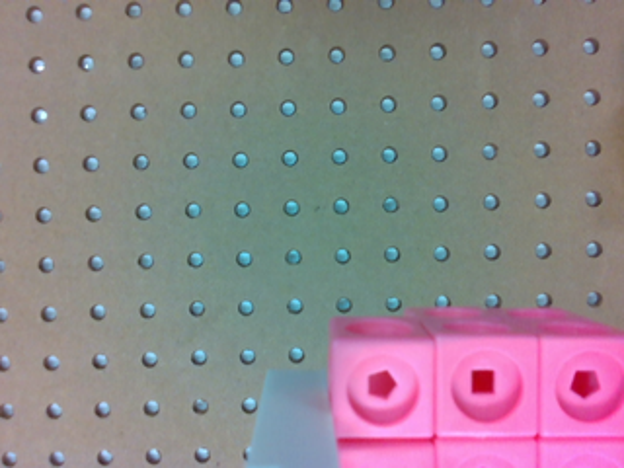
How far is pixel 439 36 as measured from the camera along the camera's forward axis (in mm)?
295

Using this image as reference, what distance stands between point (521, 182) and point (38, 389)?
26.1 cm

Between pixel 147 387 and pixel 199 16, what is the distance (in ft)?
0.608

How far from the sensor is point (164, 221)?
0.298m

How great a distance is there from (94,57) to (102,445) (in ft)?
0.633

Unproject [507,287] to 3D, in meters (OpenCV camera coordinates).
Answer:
(0.096, 0.027, 0.298)

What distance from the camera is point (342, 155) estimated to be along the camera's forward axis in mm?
299

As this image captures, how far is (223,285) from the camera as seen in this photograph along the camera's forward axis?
0.980 feet

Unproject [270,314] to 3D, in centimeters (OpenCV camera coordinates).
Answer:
(-2.2, 4.1, 29.9)

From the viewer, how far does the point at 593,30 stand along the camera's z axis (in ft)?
0.965

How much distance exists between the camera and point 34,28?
0.296 metres

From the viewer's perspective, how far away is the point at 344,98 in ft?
0.971

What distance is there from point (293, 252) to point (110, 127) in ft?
0.359

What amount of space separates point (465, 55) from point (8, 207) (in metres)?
0.237

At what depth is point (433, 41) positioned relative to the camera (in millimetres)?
295

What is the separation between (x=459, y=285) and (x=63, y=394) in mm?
205

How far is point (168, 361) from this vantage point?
0.300 meters

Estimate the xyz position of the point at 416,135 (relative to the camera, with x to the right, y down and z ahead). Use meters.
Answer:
(0.051, -0.048, 0.296)
